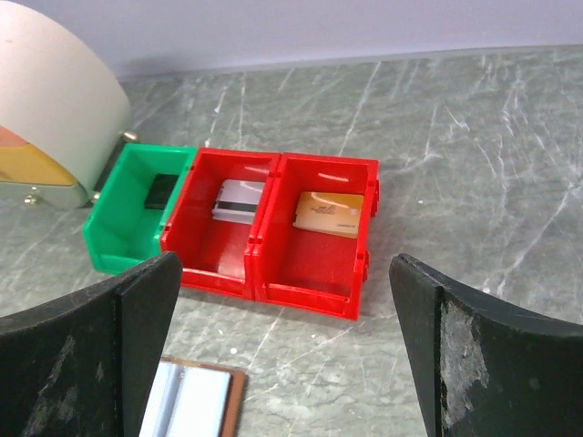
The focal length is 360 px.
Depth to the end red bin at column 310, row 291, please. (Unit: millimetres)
The depth is 396 mm.
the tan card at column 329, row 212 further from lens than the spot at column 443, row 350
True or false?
true
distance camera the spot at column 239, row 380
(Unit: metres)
That's 0.406 m.
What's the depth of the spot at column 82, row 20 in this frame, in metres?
Depth: 0.631 m.
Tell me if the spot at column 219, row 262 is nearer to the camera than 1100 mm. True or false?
true
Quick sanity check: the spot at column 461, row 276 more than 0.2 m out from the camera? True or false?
true
